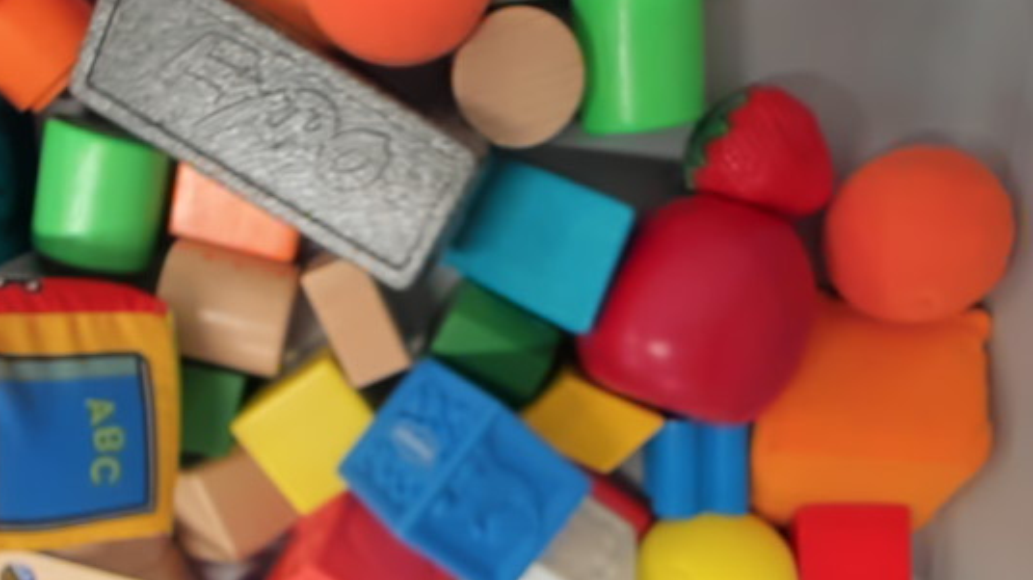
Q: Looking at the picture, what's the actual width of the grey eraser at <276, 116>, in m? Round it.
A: 0.05m.
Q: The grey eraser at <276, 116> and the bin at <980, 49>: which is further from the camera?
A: The bin.
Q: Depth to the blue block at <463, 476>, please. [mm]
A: 309mm.
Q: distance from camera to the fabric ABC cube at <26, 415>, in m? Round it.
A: 0.29m.
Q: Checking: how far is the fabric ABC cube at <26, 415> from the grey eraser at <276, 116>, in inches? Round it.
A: 5in.
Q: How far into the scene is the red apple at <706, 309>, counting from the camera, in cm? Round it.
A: 31cm.
